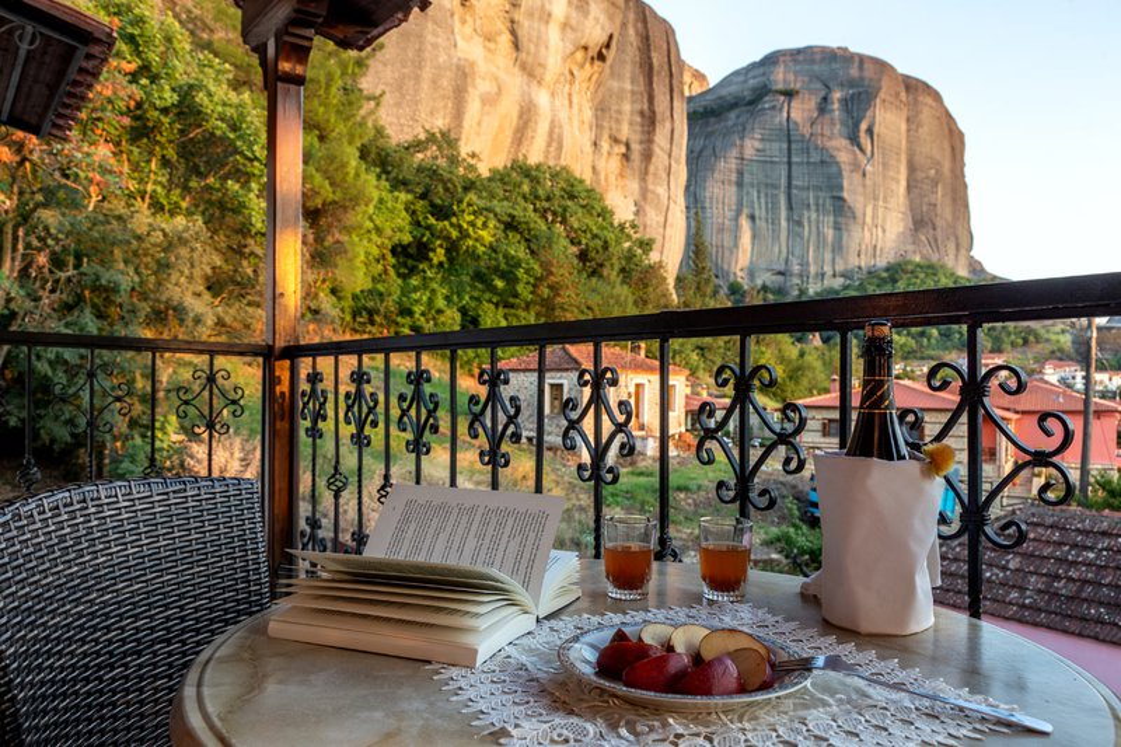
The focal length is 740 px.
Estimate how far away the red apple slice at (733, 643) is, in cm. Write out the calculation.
Edge pixels: (698, 649), (768, 648)
Physical span ≈ 5.1 cm
Span in pixels = √((768 - 698)² + (649 - 648)²) = 70 px
Distance from the camera = focal length · physical span / span in pixels = 740 · 5.1 / 70 = 53.9 cm
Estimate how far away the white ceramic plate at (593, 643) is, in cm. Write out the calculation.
Edge pixels: (564, 642), (769, 700)
Physical span ≈ 14.5 cm
Span in pixels = √((769 - 564)² + (700 - 642)²) = 213 px
Distance from the camera = focal length · physical span / span in pixels = 740 · 14.5 / 213 = 50.4 cm
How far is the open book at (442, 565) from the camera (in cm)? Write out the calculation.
Edge pixels: (292, 553), (579, 575)
Physical span ≈ 25.8 cm
Span in pixels = √((579 - 292)² + (575 - 553)²) = 288 px
Distance from the camera = focal length · physical span / span in pixels = 740 · 25.8 / 288 = 66.3 cm
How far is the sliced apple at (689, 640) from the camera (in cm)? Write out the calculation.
Edge pixels: (671, 633), (700, 644)
Physical span ≈ 2.4 cm
Span in pixels = √((700 - 671)² + (644 - 633)²) = 31 px
Distance from the camera = focal length · physical span / span in pixels = 740 · 2.4 / 31 = 57.3 cm
